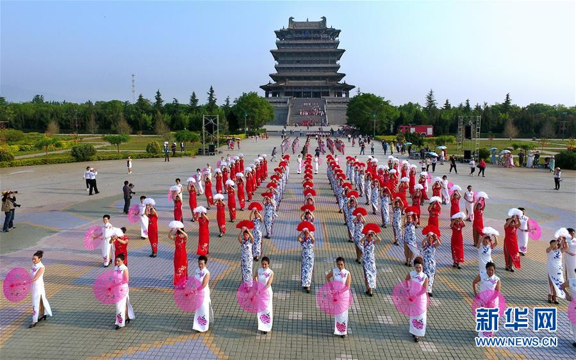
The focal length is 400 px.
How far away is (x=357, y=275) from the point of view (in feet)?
29.5

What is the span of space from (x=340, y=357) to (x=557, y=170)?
18752mm

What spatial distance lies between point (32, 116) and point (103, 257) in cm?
7483

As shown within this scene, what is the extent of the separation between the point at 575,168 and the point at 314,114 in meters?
54.2

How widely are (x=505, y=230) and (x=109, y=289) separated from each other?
326 inches

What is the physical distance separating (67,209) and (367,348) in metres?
13.9

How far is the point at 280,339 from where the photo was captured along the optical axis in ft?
21.0

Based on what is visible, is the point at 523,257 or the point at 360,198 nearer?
the point at 523,257

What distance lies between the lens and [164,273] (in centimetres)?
908

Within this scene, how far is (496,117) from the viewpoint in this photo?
63.4 meters

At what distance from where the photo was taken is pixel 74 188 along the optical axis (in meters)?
20.7

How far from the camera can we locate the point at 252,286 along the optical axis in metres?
6.54

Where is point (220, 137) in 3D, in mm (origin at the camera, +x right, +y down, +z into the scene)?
(-8337, -5280, 49188)

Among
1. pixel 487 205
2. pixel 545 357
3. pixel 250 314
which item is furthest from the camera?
pixel 487 205

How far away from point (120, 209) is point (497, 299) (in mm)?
13792

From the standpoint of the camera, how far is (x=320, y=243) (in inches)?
444

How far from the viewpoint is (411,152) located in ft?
111

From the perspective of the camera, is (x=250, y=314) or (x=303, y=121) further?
(x=303, y=121)

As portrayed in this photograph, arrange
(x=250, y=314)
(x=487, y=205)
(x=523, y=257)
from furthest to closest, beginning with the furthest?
(x=487, y=205) → (x=523, y=257) → (x=250, y=314)

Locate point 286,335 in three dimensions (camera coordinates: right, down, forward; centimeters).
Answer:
(-2, 255, 653)

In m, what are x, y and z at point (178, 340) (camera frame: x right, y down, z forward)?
(-1.76, 2.57, 6.36)

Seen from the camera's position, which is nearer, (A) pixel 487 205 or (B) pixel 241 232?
(B) pixel 241 232

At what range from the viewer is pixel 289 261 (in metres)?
9.84
